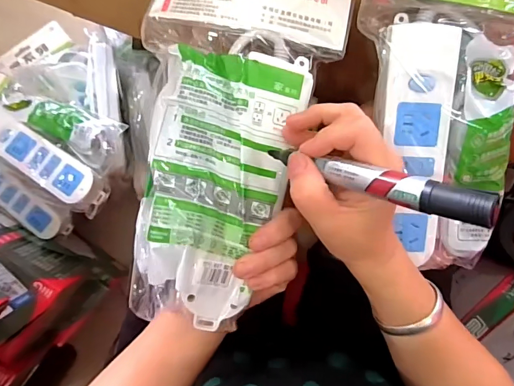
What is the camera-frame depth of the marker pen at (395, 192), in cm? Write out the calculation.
Edges: (316, 166), (500, 210)
Actual size across the line of sight ≈ 11.3 cm
Size in the image = sqrt((500 - 316)^2 + (210 - 166)^2) = 189 px
Focal length ≈ 410 px
Distance = focal length * actual size / size in the image = 410 * 11.3 / 189 = 24.5 cm
